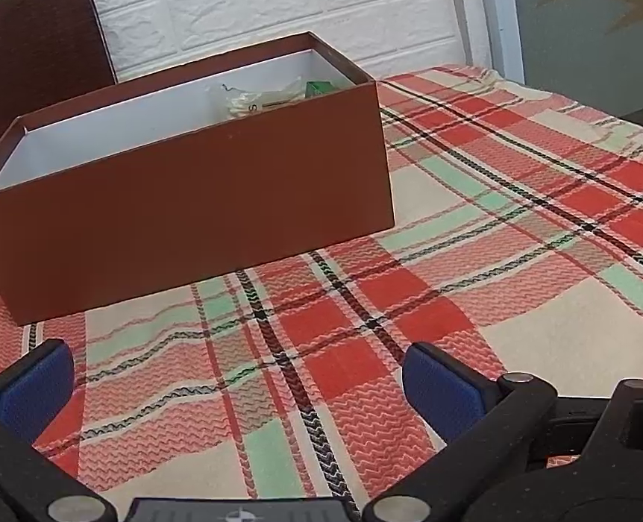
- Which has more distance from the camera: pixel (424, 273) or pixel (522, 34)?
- Pixel (522, 34).
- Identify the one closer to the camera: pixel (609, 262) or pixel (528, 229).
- Pixel (609, 262).
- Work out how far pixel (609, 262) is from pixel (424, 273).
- About 4.3 inches.
